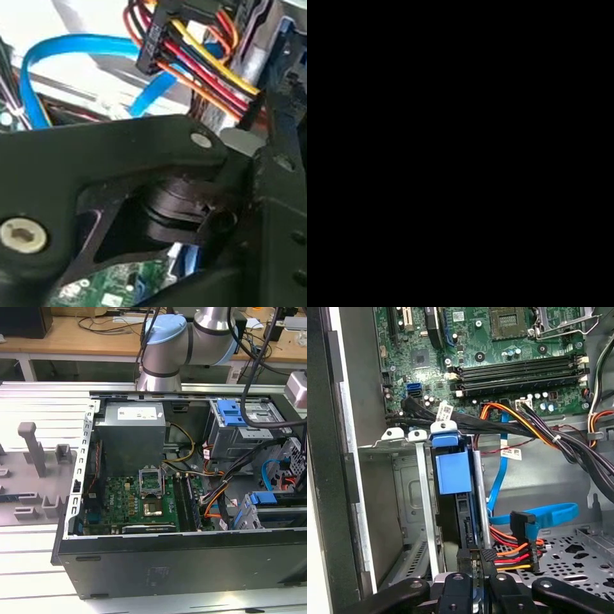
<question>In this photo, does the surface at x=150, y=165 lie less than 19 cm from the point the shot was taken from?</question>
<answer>yes</answer>
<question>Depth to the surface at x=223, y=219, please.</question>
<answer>11.3 cm</answer>
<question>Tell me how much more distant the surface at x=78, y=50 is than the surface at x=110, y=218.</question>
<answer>9.1 cm</answer>
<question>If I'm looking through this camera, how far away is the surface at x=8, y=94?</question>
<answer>26.1 cm</answer>
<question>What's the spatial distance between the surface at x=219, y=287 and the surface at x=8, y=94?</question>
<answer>19.9 cm</answer>
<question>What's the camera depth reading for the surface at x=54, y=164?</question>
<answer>8.8 cm</answer>
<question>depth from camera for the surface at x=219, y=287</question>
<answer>8.2 cm</answer>
